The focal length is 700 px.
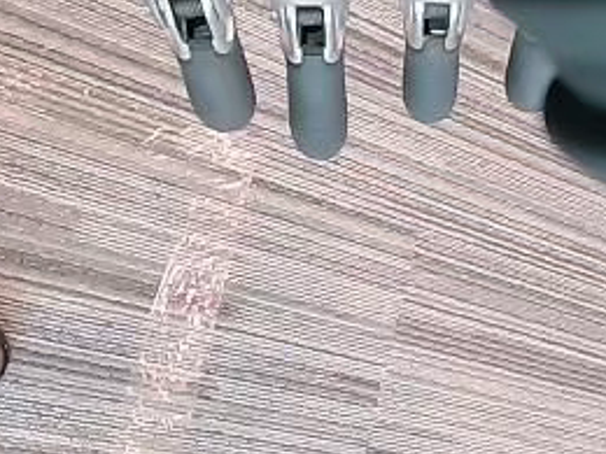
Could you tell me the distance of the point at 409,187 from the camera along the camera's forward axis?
649 mm

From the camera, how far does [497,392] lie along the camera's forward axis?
26.42 inches

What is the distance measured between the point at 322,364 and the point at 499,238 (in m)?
0.221

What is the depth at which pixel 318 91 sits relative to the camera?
0.171m

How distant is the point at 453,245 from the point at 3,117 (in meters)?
0.393

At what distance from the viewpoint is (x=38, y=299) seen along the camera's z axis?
537mm

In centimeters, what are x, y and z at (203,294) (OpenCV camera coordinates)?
(-7.9, 5.5, 57.9)

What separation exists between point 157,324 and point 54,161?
145 millimetres

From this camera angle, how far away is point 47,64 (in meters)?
0.546

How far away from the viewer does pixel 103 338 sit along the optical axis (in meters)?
0.552

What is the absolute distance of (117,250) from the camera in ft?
1.831

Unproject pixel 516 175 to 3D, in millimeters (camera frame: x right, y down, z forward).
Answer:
(217, -52, 693)

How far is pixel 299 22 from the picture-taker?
0.155m

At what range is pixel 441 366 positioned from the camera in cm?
65.1

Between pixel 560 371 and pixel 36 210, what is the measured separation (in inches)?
20.21

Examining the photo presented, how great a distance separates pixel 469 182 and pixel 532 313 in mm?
150

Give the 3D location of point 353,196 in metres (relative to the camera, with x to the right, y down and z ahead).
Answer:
(0.046, -0.027, 0.628)

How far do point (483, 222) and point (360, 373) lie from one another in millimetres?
193
